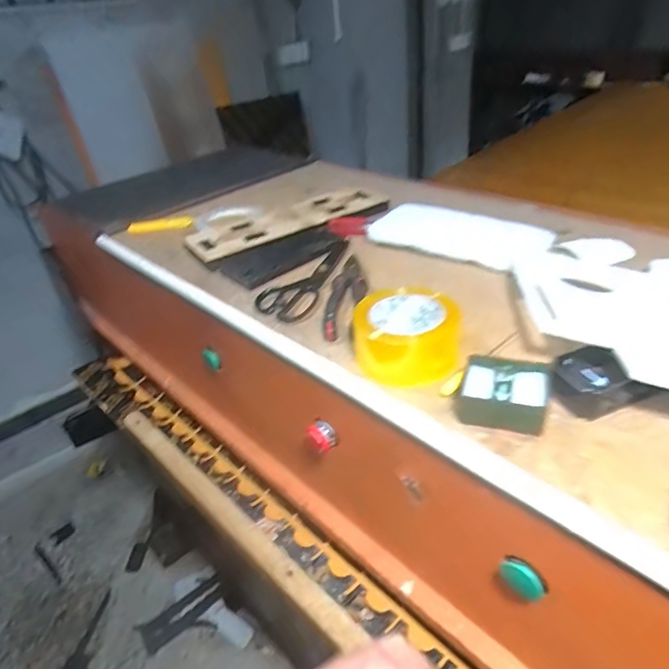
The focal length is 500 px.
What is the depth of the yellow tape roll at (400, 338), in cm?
55.1
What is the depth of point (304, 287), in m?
0.723
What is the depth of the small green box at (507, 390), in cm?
47.2
